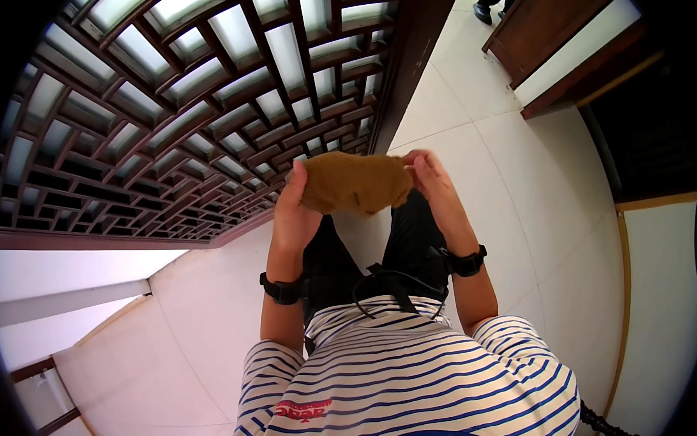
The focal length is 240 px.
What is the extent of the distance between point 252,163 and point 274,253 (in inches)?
7.37

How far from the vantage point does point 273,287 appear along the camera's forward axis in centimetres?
31.1

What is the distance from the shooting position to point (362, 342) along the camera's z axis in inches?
12.35

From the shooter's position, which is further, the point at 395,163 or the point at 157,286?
the point at 157,286

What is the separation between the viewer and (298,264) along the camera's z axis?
12.51 inches

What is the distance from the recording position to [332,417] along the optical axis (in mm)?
171

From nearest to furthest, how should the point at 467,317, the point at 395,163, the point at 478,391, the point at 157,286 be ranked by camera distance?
the point at 478,391 < the point at 395,163 < the point at 467,317 < the point at 157,286

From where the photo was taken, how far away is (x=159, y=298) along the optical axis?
79.1 cm

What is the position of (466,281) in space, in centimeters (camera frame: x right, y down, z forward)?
(18.7, 9.7, 33.6)

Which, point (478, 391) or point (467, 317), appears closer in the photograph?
point (478, 391)

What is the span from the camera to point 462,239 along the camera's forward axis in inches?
11.81

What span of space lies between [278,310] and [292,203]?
0.548 feet

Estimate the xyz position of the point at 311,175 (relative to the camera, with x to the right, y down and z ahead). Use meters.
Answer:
(-0.042, -0.048, 0.266)

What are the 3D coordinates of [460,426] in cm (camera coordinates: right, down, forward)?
(9.4, 16.8, 12.3)

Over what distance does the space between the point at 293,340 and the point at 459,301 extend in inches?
11.14

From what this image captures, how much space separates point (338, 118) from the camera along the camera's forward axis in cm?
38.1

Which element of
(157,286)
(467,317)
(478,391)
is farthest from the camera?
(157,286)

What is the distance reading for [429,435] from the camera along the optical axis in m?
0.124

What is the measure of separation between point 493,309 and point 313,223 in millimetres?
326

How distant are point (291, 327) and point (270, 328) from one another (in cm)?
3.2

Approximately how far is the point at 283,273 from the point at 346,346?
0.138 metres

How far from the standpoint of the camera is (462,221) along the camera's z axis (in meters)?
0.296

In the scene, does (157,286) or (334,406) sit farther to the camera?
(157,286)
